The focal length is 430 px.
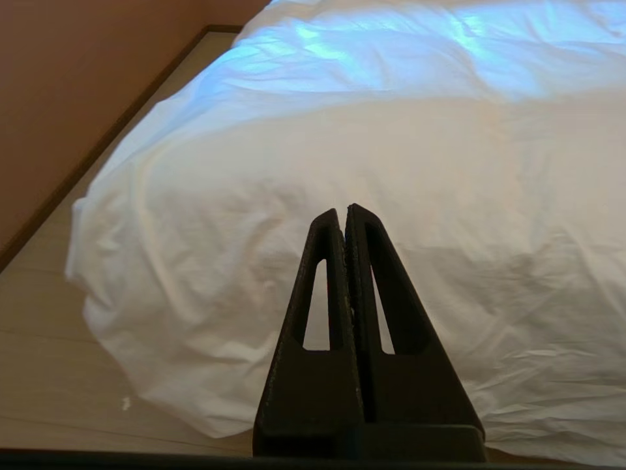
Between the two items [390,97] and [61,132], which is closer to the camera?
[390,97]

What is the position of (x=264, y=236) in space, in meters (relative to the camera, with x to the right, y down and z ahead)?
(-0.062, 0.002, 0.536)

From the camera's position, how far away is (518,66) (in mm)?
750

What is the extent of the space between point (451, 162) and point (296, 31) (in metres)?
0.512

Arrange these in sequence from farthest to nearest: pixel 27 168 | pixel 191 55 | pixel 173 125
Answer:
pixel 191 55, pixel 27 168, pixel 173 125

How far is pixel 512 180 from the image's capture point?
531mm

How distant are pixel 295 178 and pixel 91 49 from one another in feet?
4.567

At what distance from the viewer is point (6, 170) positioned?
1182mm

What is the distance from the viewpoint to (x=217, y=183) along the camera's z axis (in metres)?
0.548

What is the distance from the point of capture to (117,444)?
2.765ft

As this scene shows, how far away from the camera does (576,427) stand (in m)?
0.567

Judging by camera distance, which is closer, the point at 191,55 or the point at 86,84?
the point at 86,84

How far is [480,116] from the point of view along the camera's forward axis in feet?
2.005

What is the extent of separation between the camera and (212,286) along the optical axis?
55.3 centimetres

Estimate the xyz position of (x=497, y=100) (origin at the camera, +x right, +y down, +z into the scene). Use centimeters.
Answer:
(28.5, -20.7, 65.7)

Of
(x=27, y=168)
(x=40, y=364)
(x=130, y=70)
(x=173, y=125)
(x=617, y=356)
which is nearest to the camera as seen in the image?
(x=617, y=356)

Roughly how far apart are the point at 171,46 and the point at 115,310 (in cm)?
195.6

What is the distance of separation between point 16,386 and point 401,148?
3.251 feet

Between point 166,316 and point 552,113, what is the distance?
0.626 metres

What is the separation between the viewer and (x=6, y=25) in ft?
3.758

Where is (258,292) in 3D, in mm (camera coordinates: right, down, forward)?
(-72, 75, 555)

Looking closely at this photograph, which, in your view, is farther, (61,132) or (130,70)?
(130,70)

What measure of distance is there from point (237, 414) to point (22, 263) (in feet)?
3.136
